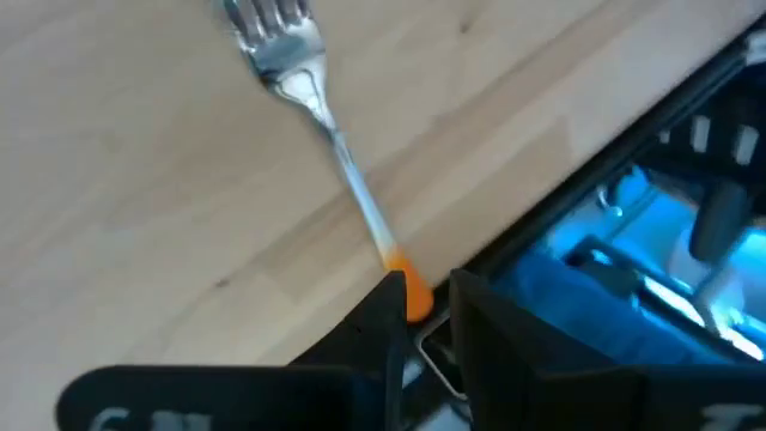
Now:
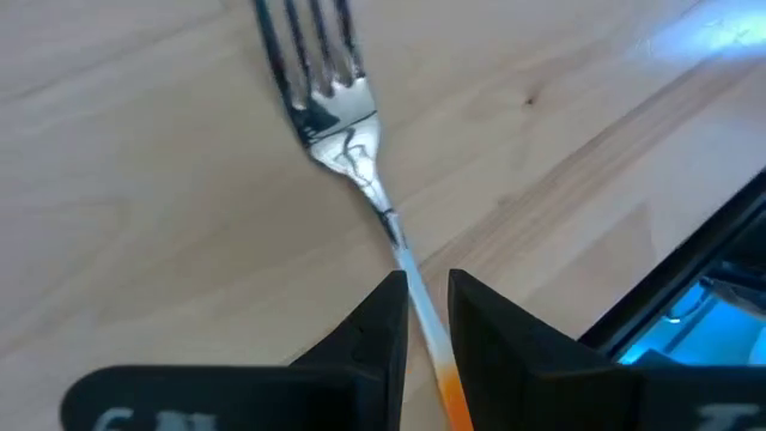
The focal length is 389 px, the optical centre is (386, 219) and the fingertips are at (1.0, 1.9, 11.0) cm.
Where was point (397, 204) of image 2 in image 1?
[344, 125]
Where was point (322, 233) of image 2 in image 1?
[279, 153]
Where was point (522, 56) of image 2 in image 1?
out of view
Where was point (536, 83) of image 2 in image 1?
[470, 11]
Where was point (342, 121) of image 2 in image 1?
[291, 56]
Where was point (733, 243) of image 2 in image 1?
[657, 138]
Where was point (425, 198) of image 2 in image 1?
[368, 119]
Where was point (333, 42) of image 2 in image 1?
out of view
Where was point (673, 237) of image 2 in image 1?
[592, 142]
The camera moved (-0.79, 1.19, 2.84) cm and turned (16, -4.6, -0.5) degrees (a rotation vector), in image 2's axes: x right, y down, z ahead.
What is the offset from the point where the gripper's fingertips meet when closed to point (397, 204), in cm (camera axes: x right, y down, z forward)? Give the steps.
Same point in image 1: (344, 125)
Lens distortion: small
Without the rotation = (344, 125) rotated by (-16, 4.6, 0.5) degrees = (377, 235)
Parallax in y = 235 − 204 = 31 px
Pixels from centre = 235 − 219 = 16 px
Depth = (focal length × move down − pixels from centre × move ahead) ÷ parallax = (389 × 1.19 − 16 × 2.84) ÷ 31 = (462.91 − 45.44) ÷ 31 = 417.47 ÷ 31 = 13.5 cm
Right of the camera = (x − centre x) × depth ÷ focal length = (397 − 386) × 13.5 ÷ 389 = 0.4 cm
Down from the camera = (y − centre y) × depth ÷ focal length = (204 − 219) × 13.5 ÷ 389 = -0.5 cm
From the fingertips = (right, down, depth) − fingertips = (0.4, -0.5, 13.5) − (1.0, 1.9, 11.0) = (-0.6, -2.4, 2.5) cm
Between the fingers? no
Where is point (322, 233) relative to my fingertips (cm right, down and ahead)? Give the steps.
Same point in image 1: (279, 153)
Lens distortion: small
Without the rotation = (279, 153) rotated by (-16, 4.6, 0.5) degrees = (313, 262)
Parallax in y = 262 − 233 = 29 px
Pixels from centre = 262 − 219 = 43 px
Depth = (focal length × move down − pixels from centre × move ahead) ÷ parallax = (389 × 1.19 − 43 × 2.84) ÷ 29 = (462.91 − 122.12) ÷ 29 = 340.79 ÷ 29 = 11.8 cm
Right of the camera = (x − centre x) × depth ÷ focal length = (322 − 386) × 11.8 ÷ 389 = -1.9 cm
Down from the camera = (y − centre y) × depth ÷ focal length = (233 − 219) × 11.8 ÷ 389 = 0.4 cm
From the fingertips = (right, down, depth) − fingertips = (-1.9, 0.4, 11.8) − (1.0, 1.9, 11.0) = (-2.9, -1.5, 0.8) cm
Between the fingers? maybe
